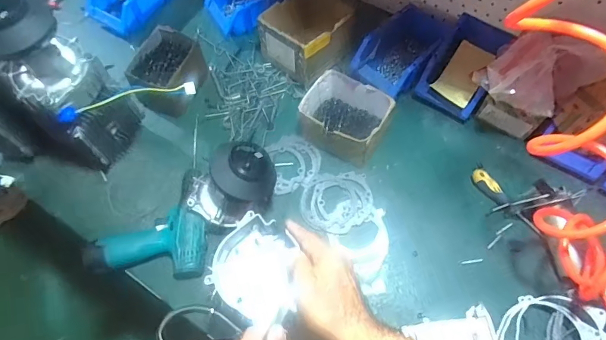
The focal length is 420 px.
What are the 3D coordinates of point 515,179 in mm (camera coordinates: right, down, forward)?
(390, 18, 761)

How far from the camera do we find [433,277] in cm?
69.9

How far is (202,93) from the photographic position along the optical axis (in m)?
0.854

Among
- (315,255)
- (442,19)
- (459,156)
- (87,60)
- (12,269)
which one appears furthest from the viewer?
(12,269)

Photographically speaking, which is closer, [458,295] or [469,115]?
[458,295]

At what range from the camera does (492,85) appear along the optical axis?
676 mm

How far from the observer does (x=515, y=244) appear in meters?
0.700

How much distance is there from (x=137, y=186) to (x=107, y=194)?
5.7 centimetres

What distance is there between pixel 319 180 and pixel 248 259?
25.8cm

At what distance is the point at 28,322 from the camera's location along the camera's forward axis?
4.871ft

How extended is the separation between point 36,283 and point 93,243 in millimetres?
1045

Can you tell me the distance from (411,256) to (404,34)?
455mm

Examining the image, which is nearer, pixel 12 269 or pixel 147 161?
pixel 147 161

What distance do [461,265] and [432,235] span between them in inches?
2.70

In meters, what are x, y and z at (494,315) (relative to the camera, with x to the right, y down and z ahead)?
(0.306, 0.234, 0.665)

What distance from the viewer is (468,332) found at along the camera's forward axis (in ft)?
1.826

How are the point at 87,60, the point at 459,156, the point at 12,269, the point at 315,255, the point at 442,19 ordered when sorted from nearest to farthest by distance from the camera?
the point at 315,255, the point at 87,60, the point at 459,156, the point at 442,19, the point at 12,269

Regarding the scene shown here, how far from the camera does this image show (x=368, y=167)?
0.781 metres

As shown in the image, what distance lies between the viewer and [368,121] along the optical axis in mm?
802

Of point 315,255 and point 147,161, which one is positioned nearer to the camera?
point 315,255

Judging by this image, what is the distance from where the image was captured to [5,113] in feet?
2.320

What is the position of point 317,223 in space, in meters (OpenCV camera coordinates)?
(0.026, 0.095, 0.731)

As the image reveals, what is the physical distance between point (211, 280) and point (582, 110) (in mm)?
620
